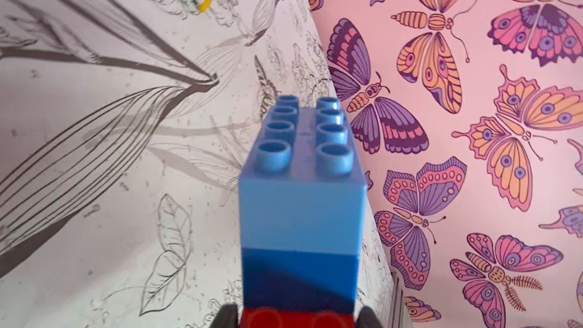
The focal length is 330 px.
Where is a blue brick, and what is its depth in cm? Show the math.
Pixel: (301, 206)
Endpoints: (240, 205), (365, 206)
Apparent size = sqrt((365 - 240)^2 + (206 - 205)^2) = 125 px
Physical size: about 3.1 cm
Distance = focal length * physical size / apparent size = 330 * 3.1 / 125 = 8.2 cm
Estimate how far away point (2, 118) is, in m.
0.143
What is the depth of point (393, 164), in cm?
74.6
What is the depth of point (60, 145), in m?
0.163
